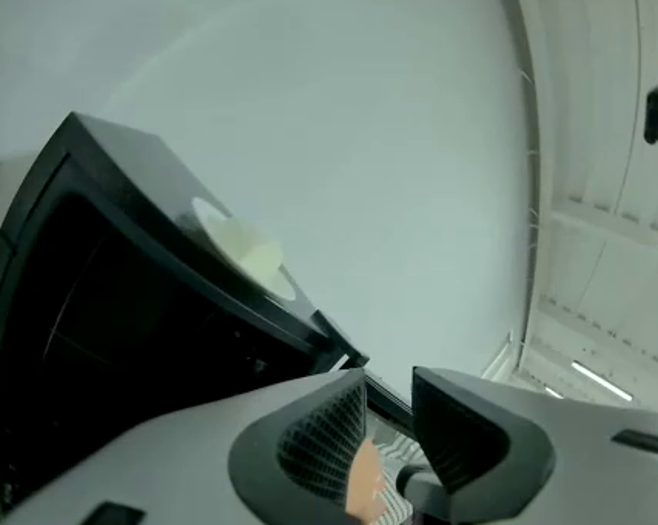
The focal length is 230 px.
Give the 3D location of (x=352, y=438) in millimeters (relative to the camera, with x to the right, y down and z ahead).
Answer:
(7, 81, 93)

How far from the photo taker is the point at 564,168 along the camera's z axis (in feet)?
3.735

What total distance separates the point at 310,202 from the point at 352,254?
284 mm

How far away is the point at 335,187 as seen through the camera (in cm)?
77.3

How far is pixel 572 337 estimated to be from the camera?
2.141m

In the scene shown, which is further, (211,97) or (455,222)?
(455,222)

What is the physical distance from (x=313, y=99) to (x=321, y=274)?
60.4 centimetres

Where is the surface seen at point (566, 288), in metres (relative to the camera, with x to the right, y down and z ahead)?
(2.811, 0.362, 1.890)

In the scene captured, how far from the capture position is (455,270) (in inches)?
51.63

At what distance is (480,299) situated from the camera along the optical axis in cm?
162.4

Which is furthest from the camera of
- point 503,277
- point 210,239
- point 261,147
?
point 503,277

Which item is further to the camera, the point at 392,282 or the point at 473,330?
the point at 473,330

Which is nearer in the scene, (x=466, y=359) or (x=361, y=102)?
(x=361, y=102)

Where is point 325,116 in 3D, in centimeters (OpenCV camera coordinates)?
(-2.6, -44.7, 64.8)

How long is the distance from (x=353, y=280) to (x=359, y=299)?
11.6 centimetres

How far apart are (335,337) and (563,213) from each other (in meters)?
2.156

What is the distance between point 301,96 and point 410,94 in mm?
437

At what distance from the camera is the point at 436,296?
1321 mm

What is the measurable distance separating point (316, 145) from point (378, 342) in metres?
1.045

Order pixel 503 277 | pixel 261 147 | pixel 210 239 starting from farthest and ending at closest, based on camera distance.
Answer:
1. pixel 503 277
2. pixel 261 147
3. pixel 210 239

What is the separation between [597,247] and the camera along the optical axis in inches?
48.37

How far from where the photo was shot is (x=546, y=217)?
1.430m

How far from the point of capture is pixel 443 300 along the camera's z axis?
1375mm
